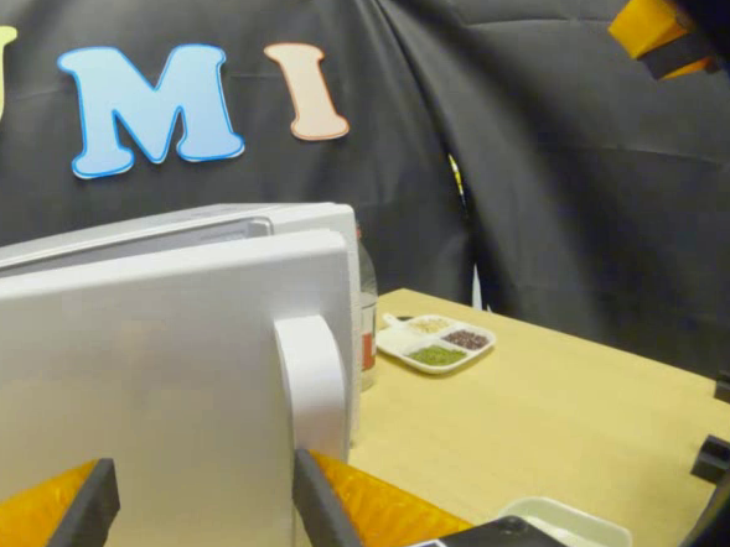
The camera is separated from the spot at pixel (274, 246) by 156 mm.
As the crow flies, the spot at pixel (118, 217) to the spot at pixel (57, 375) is 572 mm.
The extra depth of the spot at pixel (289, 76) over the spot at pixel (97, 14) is 329 mm.
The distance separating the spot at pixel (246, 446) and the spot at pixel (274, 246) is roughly 112 mm.
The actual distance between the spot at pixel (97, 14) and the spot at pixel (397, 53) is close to 880 mm.
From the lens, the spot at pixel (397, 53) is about 1103 mm away.
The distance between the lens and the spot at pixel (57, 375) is 128 mm.
